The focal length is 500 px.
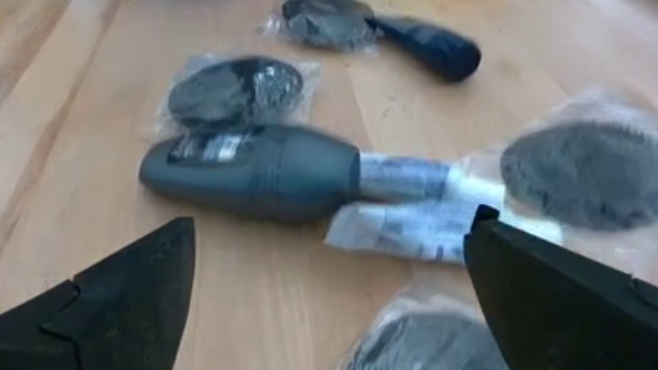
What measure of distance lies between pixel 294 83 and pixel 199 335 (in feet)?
0.61

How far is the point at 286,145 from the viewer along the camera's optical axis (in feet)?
0.73

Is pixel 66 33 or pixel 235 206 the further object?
pixel 66 33

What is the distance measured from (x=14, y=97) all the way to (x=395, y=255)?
26.4 centimetres

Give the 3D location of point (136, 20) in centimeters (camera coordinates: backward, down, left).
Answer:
(-40.1, -13.7, 16.2)

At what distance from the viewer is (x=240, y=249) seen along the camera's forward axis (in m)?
0.23

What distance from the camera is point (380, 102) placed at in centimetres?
33.0

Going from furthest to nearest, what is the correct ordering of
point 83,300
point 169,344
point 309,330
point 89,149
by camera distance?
point 89,149 → point 309,330 → point 169,344 → point 83,300

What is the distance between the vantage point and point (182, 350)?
19.4 cm

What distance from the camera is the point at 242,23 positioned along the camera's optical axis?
1.328 ft

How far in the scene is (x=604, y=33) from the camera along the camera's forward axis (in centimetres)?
42.4

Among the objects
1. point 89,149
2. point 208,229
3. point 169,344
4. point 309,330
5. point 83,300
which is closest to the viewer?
point 83,300

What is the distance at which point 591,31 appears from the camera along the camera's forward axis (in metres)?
0.43

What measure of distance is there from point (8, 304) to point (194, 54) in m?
0.22

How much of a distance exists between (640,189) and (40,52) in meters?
0.40

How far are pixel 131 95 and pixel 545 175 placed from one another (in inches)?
9.98

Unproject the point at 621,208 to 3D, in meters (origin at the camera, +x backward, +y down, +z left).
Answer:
(-0.268, 0.011, -0.146)

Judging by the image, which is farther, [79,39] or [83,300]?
[79,39]

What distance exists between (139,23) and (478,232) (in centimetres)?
37.5

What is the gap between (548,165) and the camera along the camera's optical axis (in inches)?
11.42

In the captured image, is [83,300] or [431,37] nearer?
[83,300]

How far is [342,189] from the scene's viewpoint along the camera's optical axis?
0.22 m

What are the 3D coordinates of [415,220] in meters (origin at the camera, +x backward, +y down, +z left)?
(-0.220, 0.015, -0.036)
